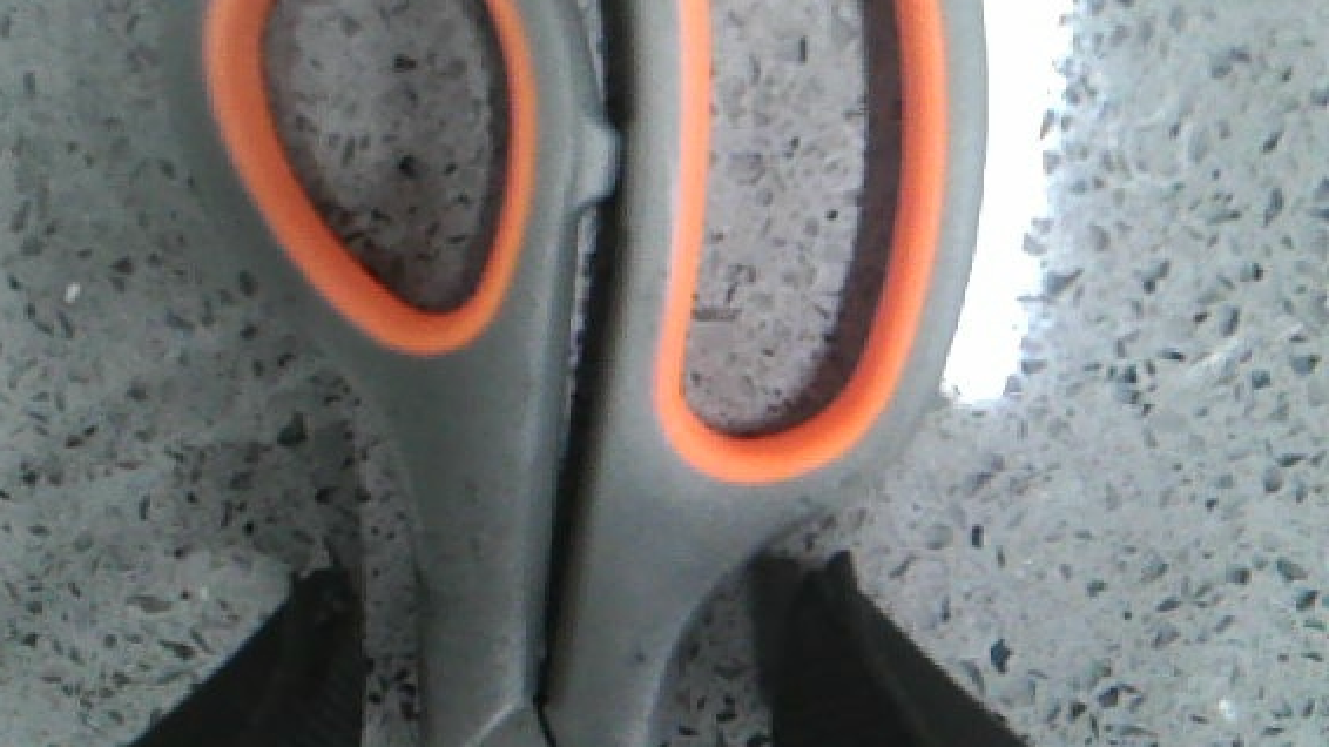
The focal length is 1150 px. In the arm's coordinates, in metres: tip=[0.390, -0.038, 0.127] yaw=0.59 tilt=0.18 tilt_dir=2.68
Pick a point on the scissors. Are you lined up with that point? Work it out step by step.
Scissors: pixel (538, 703)
Spot straight below the gripper: (576, 647)
Gap right in the image ≈ -0.004 m
Gap up in the image ≈ -0.007 m
Image right, in the arm's axes = (cos(yaw), sin(yaw)) = (cos(0.59), sin(0.59)) = (0.831, 0.556)
Image up, in the arm's axes = (-sin(yaw), cos(yaw)) = (-0.556, 0.831)
Move = gap right × image right + gap up × image up = -0.004 × (0.831, 0.556) + (-0.007) × (-0.556, 0.831) = (0.001, -0.008) m
Goal = tip + move = (0.390, -0.038) + (0.001, -0.008) = (0.391, -0.046) m
Distance to move = √(0.001² + (-0.008)²) = 0.008 m
Lined up (within 0.02 m)? 0.008 < 0.02, so yes
